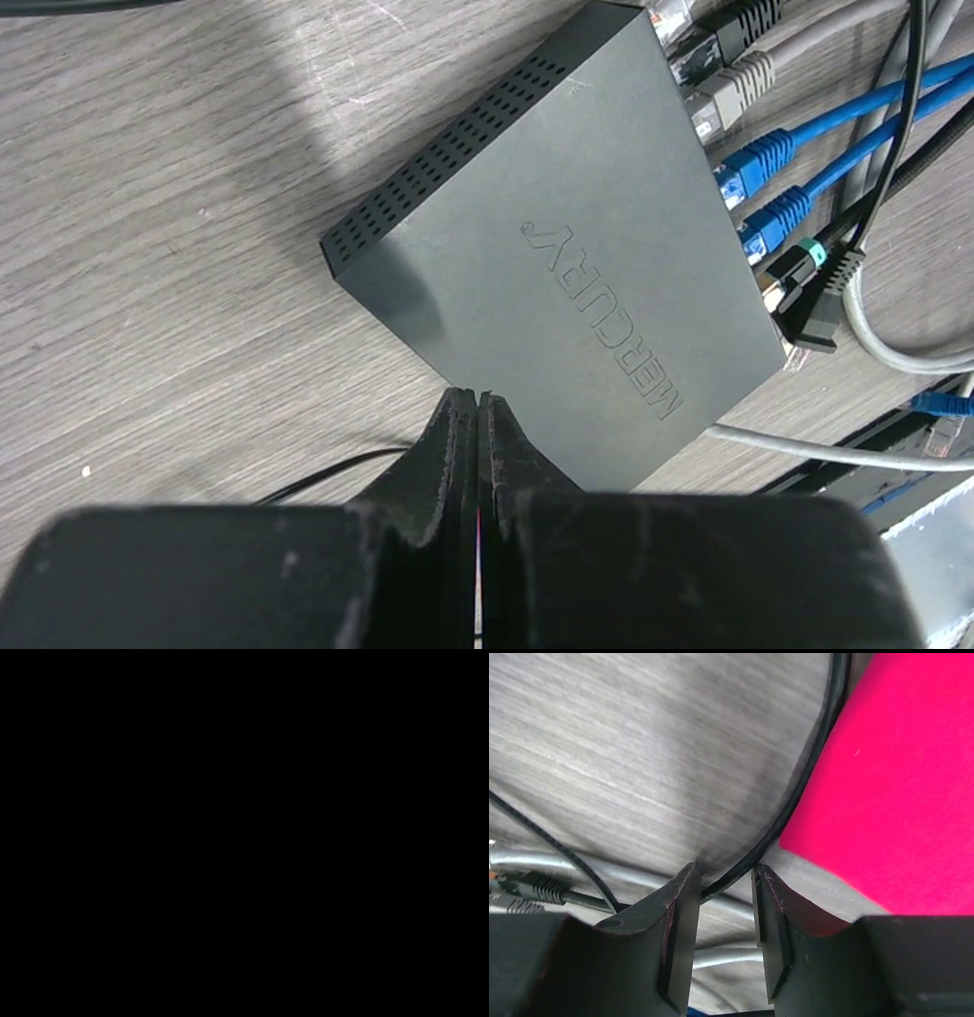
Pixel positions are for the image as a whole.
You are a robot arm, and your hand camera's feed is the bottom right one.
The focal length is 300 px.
- Does the end effector have to travel left to line up with the red cloth at (899,782)? True or false?
= false
- Please tell me the depth of the red cloth at (899,782) as seen from the camera. In mm, please. Roughly is fine. Number only.
= 115
